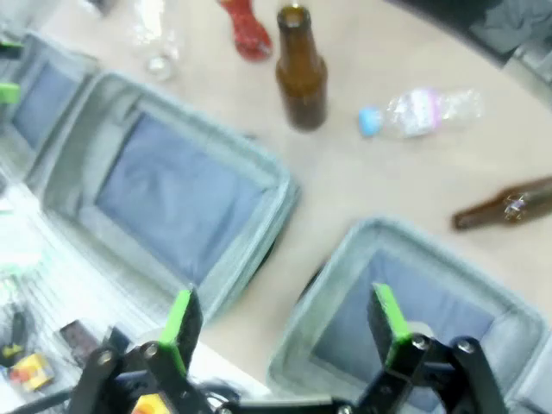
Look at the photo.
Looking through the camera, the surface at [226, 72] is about 42.1 cm away.
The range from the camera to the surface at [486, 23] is 63.5 cm.
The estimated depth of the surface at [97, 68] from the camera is 45.8 cm.
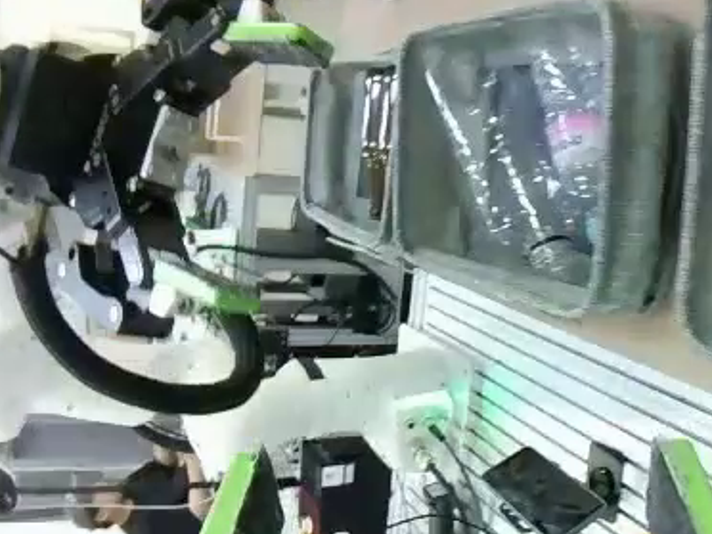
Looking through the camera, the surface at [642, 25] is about 41.0 cm away.
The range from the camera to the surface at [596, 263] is 43.0 cm.
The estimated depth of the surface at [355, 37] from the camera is 106.3 cm.
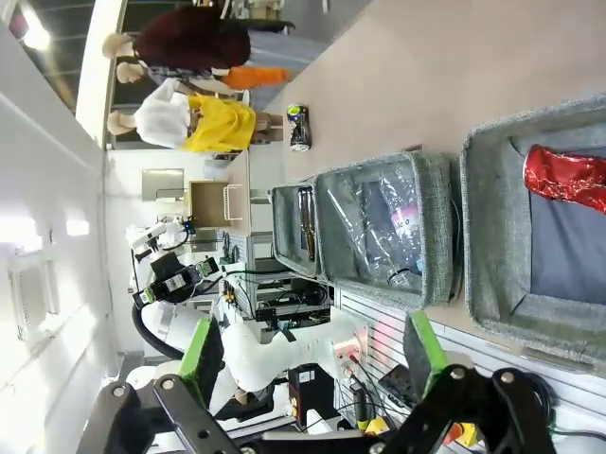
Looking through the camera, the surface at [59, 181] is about 308.2 cm away.
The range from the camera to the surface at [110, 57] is 168.1 cm.
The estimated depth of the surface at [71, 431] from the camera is 235.6 cm.
